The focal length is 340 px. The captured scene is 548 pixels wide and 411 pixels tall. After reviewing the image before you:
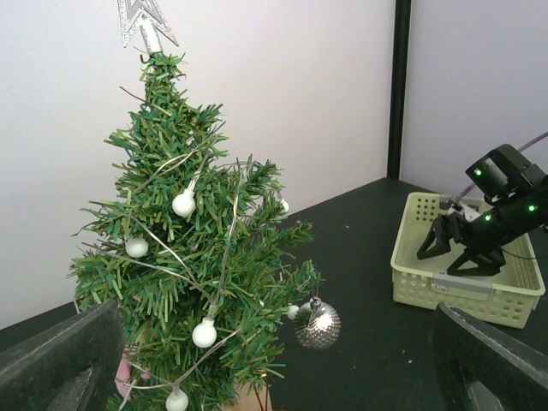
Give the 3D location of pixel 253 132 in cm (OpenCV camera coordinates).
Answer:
(-5.0, -17.6, 78.6)

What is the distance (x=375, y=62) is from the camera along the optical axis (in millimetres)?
918

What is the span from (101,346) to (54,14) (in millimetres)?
630

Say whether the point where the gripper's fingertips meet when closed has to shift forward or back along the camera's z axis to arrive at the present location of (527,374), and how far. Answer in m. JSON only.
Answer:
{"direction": "back", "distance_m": 0.037}

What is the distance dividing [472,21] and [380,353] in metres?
0.777

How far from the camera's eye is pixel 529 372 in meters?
0.059

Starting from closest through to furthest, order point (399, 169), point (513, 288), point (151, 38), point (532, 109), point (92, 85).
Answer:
point (151, 38) < point (513, 288) < point (92, 85) < point (532, 109) < point (399, 169)

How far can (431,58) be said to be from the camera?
0.888 m

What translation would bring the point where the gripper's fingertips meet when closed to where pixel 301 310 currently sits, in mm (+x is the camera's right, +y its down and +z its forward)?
(27, 69, 240)

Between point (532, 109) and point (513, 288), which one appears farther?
point (532, 109)

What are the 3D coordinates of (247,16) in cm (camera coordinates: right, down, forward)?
(-5.7, -39.2, 68.5)

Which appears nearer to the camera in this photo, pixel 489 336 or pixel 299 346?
pixel 489 336

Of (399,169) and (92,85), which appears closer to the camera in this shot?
(92,85)

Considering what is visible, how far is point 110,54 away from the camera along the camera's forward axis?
22.84 inches

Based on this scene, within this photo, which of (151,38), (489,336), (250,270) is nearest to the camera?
(489,336)

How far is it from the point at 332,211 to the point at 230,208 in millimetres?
705

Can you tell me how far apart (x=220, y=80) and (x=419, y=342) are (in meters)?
0.608

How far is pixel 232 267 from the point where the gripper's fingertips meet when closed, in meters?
0.126

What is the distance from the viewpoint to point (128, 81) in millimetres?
609

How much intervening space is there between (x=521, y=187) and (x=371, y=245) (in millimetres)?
326

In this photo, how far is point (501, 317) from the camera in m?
0.504

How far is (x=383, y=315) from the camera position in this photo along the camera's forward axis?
55.9 cm

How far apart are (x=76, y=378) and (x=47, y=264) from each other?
2.260 ft

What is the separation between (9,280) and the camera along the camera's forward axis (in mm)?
617

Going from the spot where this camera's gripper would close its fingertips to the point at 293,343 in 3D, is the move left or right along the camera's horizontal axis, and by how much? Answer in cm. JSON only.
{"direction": "right", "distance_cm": 2.9}

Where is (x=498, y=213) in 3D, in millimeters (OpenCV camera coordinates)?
(334, 9, 495)

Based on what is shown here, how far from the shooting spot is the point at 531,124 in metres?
0.747
